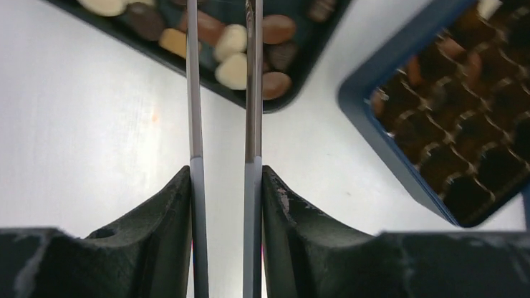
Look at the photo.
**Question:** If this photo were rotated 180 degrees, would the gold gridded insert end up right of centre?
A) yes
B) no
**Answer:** B)

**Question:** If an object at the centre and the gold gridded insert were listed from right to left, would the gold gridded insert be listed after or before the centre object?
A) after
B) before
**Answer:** B)

